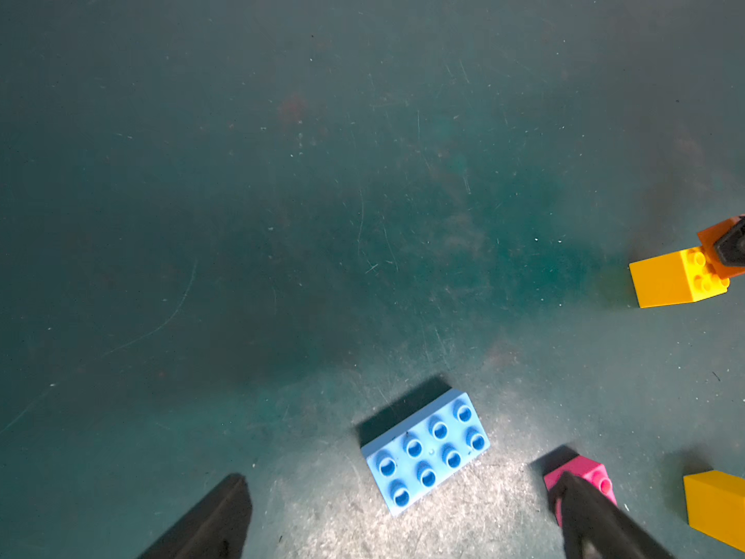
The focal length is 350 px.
Q1. Sideways move to line up with the long blue plastic brick seen at (427, 447), please. I need it in cm.
A1. Right 1.2 centimeters

Q2. The yellow brick seen at (672, 279), left or right of the fingertips, and how much (cm)?
A2. Right 17.2 centimeters

Q3. Tool tip moves 20 centimeters along its heading. Still short of the yellow brick seen at (672, 279) afterwards? Reply YES or NO.
A3. NO

Q4. The long blue plastic brick seen at (427, 447) is how far from the camera (cm)?
A4. 18.0 centimeters

